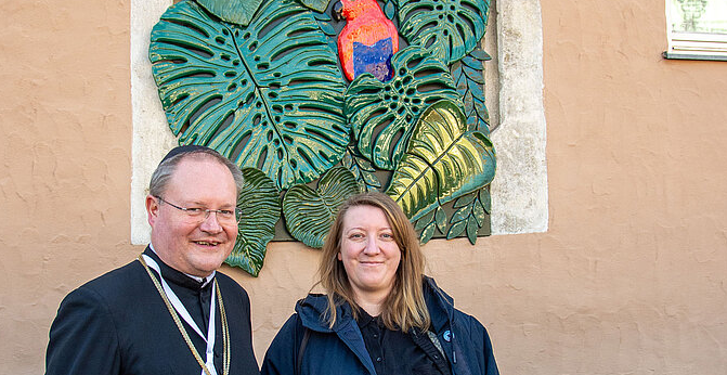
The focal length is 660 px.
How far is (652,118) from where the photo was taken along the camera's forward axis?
12.8ft

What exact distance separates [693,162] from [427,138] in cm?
167

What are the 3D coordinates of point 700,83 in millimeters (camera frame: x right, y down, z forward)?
(2024, -621, 3952)

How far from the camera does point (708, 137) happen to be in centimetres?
395

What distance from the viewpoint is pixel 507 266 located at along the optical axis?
3.66 m

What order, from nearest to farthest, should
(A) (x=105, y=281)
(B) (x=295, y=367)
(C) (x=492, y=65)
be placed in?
(A) (x=105, y=281) → (B) (x=295, y=367) → (C) (x=492, y=65)

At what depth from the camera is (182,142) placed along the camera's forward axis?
3.24 metres

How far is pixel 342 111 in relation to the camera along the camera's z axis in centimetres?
345

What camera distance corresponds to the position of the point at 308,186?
3383 millimetres

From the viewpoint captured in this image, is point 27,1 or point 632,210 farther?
point 632,210

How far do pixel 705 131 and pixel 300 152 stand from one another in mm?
2444

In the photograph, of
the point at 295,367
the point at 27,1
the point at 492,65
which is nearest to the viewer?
the point at 295,367

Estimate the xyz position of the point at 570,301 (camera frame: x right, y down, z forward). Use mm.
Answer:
(1168, 645, 3715)

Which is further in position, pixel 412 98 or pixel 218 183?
pixel 412 98

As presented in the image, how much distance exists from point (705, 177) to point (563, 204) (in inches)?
36.5

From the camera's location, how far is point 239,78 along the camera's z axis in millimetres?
3333

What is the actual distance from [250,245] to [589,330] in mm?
1960

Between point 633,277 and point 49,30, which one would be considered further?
point 633,277

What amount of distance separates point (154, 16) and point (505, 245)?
86.5 inches

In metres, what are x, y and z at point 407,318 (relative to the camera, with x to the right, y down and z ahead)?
(0.15, 0.43, 2.18)

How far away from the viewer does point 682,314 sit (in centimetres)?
382

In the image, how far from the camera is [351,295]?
7.48 ft

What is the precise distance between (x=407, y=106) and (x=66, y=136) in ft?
5.60
